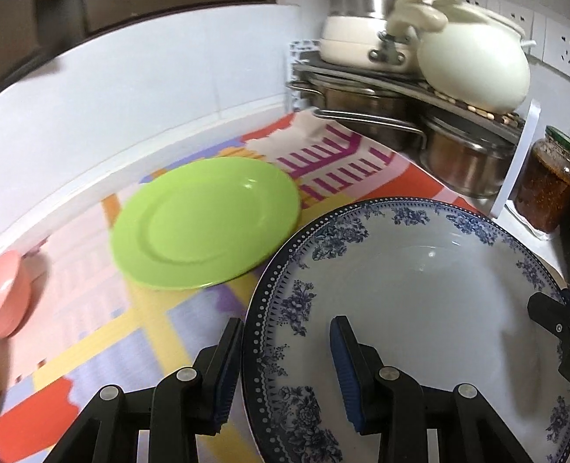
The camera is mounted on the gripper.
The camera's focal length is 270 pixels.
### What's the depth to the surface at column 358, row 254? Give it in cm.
Looks like 15.7 cm.

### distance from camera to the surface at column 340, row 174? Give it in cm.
It's roughly 35.6 cm from the lens.

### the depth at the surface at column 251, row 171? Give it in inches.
It's 13.3 in away.

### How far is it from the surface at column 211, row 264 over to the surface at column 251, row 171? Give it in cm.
The distance is about 14.8 cm.

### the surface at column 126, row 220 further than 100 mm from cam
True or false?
True

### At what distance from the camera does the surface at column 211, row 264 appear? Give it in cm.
24.0 cm, roughly.

